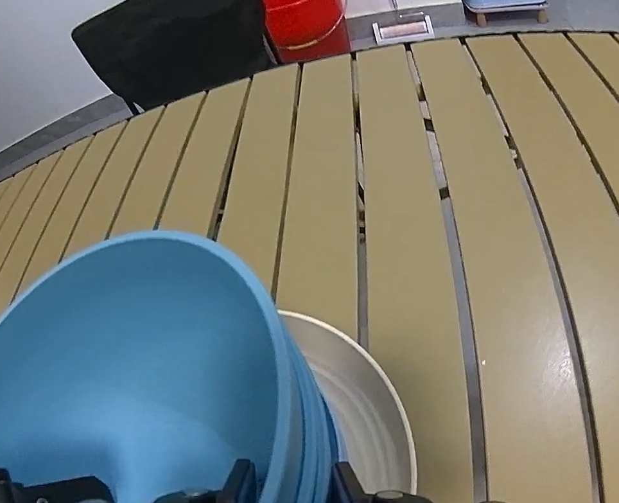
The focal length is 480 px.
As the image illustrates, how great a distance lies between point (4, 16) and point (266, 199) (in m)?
1.91

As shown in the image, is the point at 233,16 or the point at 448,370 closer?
the point at 448,370

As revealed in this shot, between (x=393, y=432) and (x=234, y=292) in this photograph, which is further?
(x=393, y=432)

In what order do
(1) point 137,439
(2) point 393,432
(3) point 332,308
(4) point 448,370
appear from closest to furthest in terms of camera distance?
(1) point 137,439
(2) point 393,432
(4) point 448,370
(3) point 332,308

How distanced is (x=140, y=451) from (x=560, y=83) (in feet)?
1.39

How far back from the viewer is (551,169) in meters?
0.30

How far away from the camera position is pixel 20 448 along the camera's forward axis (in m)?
0.15

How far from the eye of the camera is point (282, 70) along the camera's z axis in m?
0.51

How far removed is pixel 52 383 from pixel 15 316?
0.03 metres

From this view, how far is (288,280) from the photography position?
0.31 metres

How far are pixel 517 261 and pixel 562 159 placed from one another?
0.10 metres

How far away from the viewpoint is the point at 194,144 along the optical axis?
0.46 m

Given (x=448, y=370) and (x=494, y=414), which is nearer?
(x=494, y=414)

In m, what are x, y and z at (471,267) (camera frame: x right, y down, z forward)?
(0.095, 0.007, 0.270)

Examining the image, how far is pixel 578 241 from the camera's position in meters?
0.26

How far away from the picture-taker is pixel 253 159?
0.41 meters

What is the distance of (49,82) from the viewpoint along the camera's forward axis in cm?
177.8

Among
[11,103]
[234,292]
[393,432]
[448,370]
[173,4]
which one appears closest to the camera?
[234,292]

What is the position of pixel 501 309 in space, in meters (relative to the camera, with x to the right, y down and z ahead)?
(0.106, 0.028, 0.247)

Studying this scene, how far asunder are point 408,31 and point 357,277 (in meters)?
1.44

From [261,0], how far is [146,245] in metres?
0.86

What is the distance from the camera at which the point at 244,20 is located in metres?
0.86

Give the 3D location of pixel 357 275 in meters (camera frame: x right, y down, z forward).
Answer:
(0.029, 0.014, 0.293)
